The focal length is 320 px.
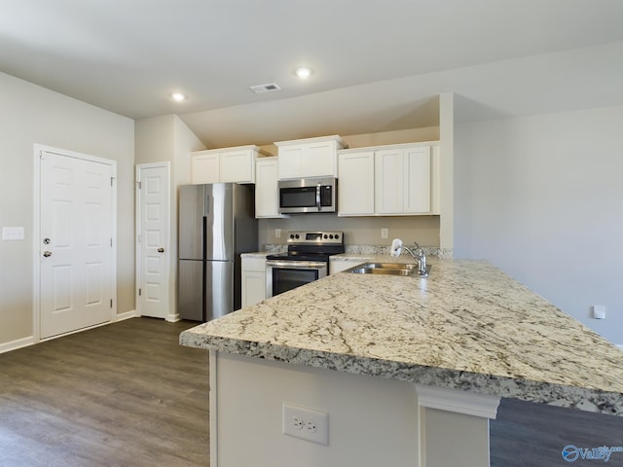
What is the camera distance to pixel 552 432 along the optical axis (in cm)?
187

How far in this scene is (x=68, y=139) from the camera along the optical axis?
3.65 m

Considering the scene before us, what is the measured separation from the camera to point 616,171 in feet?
10.7

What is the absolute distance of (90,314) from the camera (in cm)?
386

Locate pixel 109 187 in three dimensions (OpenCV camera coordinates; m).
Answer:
(-2.61, -0.60, 4.08)

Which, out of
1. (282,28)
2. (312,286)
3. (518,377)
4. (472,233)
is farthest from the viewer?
(472,233)

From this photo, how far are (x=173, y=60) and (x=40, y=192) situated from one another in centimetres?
205

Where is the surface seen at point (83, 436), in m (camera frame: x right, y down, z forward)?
(-1.32, 1.17, 1.83)

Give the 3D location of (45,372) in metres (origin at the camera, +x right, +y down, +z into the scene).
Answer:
(-2.24, 1.17, 2.66)

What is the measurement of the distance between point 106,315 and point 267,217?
2397 millimetres

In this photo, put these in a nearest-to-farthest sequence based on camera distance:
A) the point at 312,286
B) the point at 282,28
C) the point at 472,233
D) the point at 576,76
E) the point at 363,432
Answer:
the point at 363,432 → the point at 312,286 → the point at 282,28 → the point at 576,76 → the point at 472,233

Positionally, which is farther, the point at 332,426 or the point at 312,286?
the point at 312,286

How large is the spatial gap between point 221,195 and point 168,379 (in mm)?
2247

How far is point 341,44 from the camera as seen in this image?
2.65m

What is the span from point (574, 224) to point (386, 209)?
77.9 inches

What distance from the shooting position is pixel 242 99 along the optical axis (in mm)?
3777

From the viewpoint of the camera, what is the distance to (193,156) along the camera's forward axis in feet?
14.6

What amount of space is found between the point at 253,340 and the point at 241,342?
29mm

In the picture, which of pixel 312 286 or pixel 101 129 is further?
pixel 101 129

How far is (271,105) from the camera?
3.86 metres

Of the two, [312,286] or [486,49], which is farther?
[486,49]

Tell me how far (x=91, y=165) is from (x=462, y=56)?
424 centimetres

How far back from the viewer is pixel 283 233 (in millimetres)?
4465
